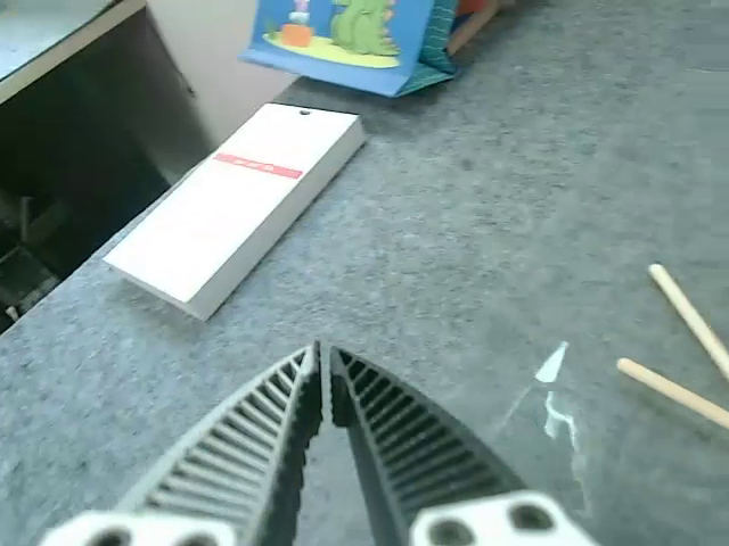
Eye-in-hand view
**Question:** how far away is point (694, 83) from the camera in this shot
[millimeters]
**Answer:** approximately 328 millimeters

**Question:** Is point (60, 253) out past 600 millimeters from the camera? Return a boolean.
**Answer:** true

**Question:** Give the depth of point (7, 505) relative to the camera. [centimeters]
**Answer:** approximately 27.1 centimeters

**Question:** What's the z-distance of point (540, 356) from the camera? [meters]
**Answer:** approximately 0.240 meters

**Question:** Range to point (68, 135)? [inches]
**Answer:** approximately 45.5 inches

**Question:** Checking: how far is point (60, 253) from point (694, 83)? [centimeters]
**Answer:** approximately 154.2 centimeters

